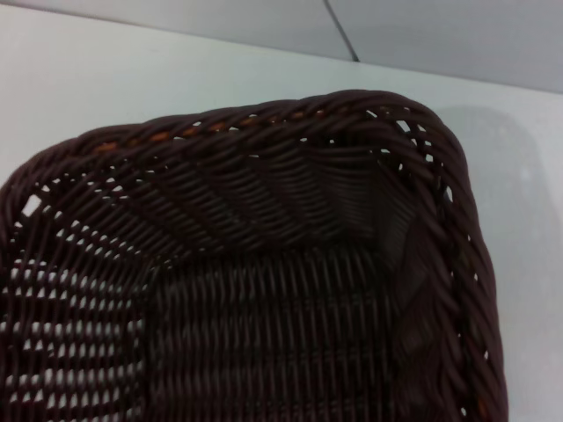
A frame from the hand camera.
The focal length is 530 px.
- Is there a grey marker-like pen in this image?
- No
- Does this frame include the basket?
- Yes
